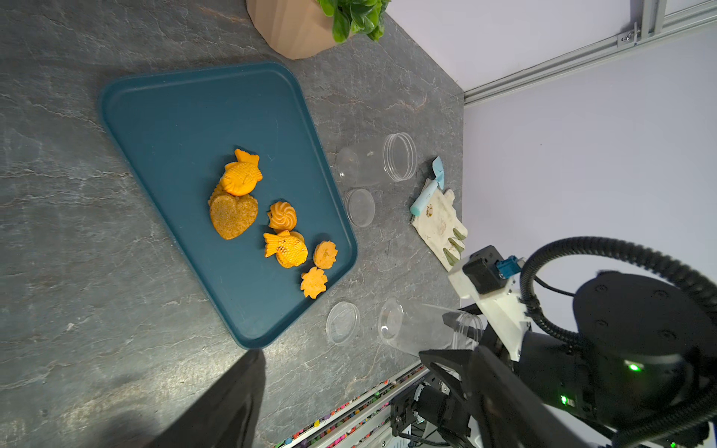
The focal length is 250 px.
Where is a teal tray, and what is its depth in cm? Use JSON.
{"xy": [174, 128], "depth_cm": 26.0}
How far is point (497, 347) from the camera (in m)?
0.216
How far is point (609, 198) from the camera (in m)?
0.591
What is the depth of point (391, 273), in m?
0.514
